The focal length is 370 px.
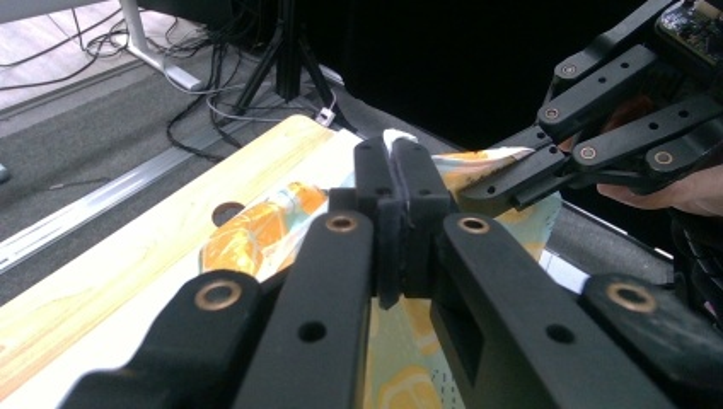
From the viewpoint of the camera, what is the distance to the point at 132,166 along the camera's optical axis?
128.4cm

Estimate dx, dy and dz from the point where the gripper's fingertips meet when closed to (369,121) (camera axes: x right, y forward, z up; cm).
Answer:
(3.1, 162.8, 38.4)

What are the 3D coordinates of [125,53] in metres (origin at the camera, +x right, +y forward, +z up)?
(-1.079, 1.677, 0.691)

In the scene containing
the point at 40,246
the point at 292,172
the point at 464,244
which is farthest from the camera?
the point at 40,246

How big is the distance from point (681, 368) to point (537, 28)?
1212 millimetres

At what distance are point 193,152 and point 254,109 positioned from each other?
0.364 m

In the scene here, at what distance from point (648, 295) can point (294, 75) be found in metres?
1.709

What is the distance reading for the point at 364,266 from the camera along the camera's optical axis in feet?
0.205

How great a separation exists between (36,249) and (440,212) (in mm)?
1337

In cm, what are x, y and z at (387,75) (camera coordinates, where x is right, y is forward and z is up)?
(10.5, 146.7, 51.2)

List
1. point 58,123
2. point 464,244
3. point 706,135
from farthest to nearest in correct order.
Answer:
point 58,123 → point 706,135 → point 464,244

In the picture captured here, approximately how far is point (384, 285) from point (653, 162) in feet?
0.354

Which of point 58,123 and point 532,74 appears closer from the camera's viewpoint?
point 532,74

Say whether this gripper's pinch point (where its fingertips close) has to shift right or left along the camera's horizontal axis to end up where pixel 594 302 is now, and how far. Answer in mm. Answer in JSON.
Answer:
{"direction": "right", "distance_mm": 31}

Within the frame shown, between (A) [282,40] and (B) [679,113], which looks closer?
(B) [679,113]

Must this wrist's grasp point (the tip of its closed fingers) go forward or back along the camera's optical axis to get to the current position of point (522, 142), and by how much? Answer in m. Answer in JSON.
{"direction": "forward", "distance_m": 0.034}

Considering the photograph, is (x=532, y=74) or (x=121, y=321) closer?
(x=121, y=321)

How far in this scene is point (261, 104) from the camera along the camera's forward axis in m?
1.661

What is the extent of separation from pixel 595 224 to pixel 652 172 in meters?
1.628

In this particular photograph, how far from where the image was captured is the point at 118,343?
36.1cm

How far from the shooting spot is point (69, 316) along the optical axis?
0.389 metres

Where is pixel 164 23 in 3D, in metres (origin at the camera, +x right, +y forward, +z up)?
(-1.024, 1.910, 0.946)

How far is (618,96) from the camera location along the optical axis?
0.472ft

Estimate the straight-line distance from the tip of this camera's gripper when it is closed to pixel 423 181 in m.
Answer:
0.025

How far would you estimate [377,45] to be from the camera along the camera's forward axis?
140.7 cm

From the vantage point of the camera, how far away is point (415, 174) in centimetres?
8.7

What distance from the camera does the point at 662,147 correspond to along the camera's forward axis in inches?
4.92
